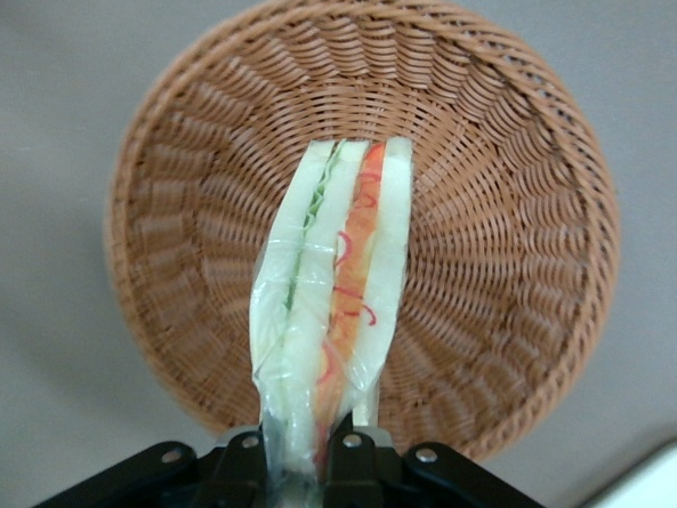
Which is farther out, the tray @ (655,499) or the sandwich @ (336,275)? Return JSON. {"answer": "tray"}
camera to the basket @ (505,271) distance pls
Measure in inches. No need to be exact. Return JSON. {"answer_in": 11}
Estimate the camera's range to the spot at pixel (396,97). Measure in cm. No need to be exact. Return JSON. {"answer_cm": 27}
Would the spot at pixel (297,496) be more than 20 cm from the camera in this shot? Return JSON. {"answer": false}
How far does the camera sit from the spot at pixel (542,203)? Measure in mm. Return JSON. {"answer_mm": 253}
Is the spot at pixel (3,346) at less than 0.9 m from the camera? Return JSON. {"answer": true}
